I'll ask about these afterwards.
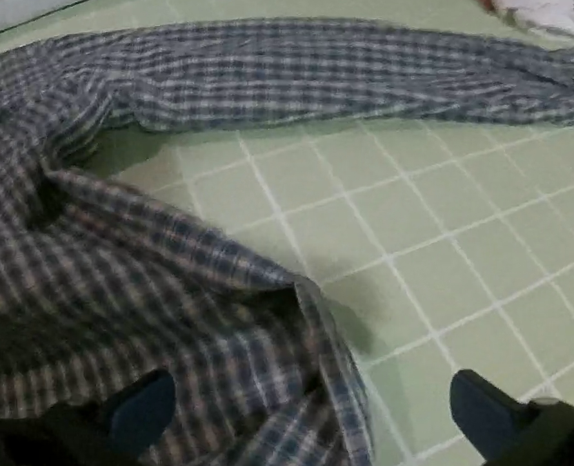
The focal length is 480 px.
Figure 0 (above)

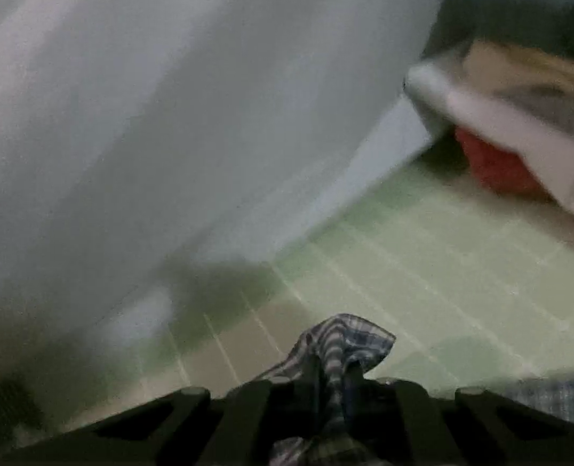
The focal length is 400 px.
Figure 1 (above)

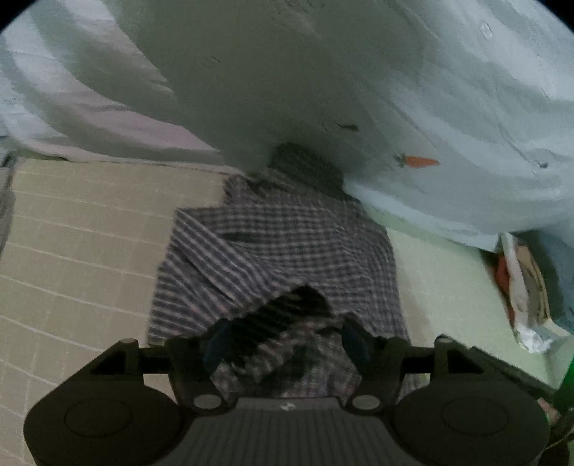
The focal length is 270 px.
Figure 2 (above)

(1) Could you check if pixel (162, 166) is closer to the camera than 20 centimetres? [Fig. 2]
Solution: no
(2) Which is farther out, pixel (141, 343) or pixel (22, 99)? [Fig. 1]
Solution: pixel (141, 343)
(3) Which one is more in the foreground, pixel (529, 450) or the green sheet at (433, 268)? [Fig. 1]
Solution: The closer one is pixel (529, 450).
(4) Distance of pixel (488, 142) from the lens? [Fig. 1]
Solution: Its depth is about 29.2 centimetres.
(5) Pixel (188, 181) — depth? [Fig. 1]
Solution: I'd estimate 28.0 centimetres.
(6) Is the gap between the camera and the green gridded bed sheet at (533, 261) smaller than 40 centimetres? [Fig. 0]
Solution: yes
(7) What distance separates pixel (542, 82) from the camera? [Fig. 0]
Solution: It's about 32.5 centimetres away.
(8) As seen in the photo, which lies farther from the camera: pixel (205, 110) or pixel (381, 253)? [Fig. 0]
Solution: It's pixel (205, 110).
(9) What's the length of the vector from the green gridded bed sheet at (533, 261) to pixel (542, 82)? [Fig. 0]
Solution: Looks like 17.8 centimetres.
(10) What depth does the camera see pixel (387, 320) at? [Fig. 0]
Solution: That's 21.2 centimetres.
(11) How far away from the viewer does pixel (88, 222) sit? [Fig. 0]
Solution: 23.4 centimetres from the camera.
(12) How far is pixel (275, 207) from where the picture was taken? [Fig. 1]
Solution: 34.4 centimetres or so.
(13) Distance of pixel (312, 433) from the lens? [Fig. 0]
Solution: Around 16.6 centimetres.
